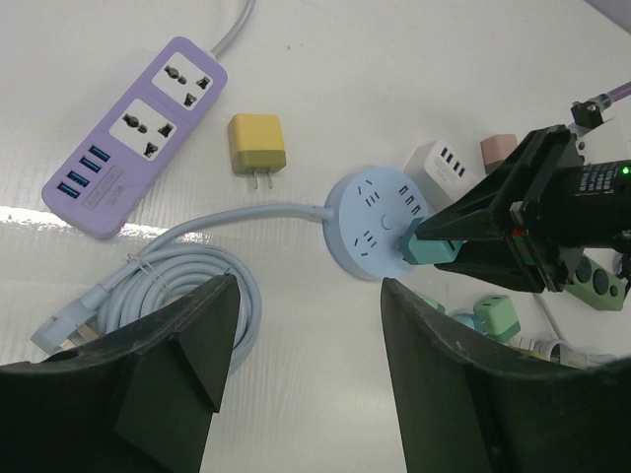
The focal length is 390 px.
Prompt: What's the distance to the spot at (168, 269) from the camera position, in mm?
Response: The spot at (168, 269) sits about 262 mm away.

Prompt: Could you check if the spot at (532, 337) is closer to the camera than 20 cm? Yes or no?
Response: No

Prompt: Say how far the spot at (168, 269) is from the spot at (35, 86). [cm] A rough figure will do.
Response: Somewhere around 16 cm.

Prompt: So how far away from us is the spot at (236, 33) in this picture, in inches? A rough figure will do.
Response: Roughly 13 in.

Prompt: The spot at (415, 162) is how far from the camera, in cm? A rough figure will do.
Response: Its depth is about 40 cm.

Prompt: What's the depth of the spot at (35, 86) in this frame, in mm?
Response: It's about 265 mm away.

